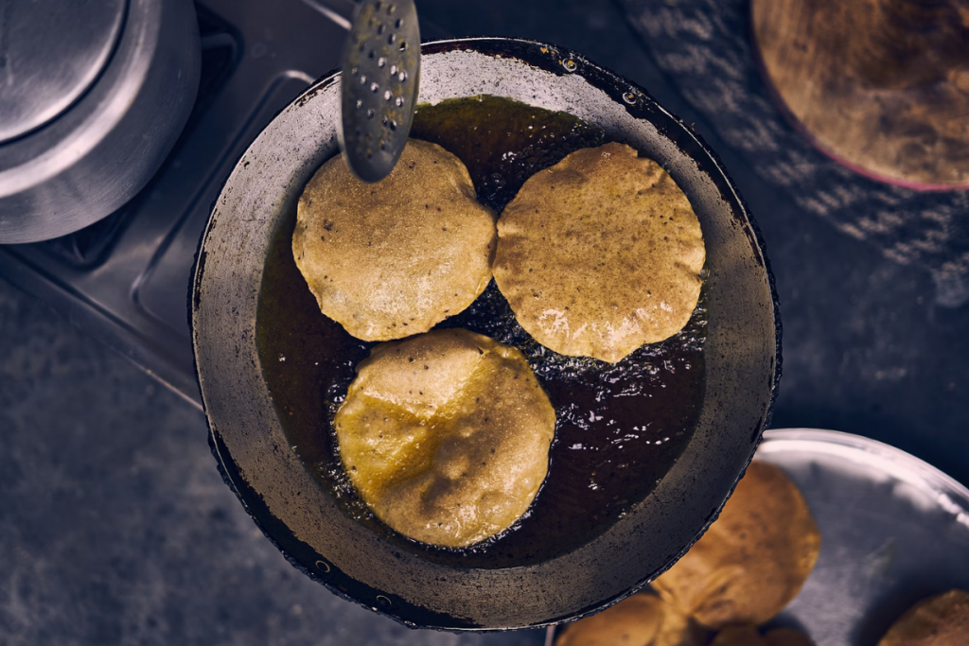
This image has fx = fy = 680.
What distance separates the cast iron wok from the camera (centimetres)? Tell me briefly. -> It's roughly 38.5 cm from the lens.
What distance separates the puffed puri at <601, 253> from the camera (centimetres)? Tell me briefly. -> It's roughly 36.5 cm from the lens.
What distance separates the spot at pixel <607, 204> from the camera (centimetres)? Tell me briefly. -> It's roughly 36.8 cm from the lens.
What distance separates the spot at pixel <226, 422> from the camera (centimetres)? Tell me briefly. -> It's roughly 36.9 cm from the lens.
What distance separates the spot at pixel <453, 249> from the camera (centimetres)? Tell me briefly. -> It's roughly 36.5 cm from the lens.
